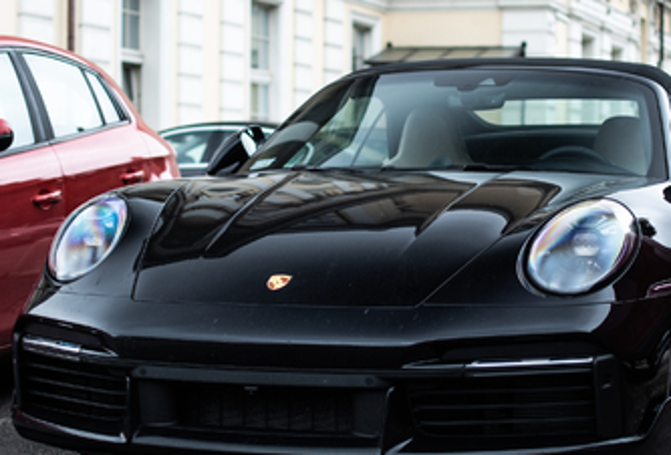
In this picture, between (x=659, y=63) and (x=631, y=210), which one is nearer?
(x=631, y=210)

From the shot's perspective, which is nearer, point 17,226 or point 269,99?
point 17,226

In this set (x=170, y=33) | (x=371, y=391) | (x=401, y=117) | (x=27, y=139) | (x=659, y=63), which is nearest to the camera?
(x=371, y=391)

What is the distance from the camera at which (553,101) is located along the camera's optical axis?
5.32m

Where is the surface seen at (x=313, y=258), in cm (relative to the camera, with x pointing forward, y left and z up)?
(415, 6, -9)

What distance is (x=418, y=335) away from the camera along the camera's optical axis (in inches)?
151

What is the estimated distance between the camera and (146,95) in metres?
22.0

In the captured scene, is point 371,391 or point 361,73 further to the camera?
point 361,73

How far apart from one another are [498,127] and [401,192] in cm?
78

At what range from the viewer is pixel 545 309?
389cm

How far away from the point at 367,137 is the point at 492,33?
26.6 meters

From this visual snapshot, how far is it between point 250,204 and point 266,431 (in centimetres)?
90

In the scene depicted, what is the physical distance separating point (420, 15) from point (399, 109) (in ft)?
85.8

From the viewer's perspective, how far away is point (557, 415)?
3884 mm

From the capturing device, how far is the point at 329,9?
27.8 meters

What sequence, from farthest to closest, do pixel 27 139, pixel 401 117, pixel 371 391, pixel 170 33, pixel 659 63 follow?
pixel 659 63 → pixel 170 33 → pixel 27 139 → pixel 401 117 → pixel 371 391

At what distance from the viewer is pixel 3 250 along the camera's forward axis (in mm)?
5922

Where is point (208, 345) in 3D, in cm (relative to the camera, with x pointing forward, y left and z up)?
(394, 33, -30)

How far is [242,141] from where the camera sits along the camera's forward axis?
558 cm

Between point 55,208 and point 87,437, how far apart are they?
223cm

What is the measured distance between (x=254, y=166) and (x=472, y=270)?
60.4 inches

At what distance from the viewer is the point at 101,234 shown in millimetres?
4559

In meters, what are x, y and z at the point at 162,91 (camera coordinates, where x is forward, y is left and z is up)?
(22.01, 2.50, 1.96)
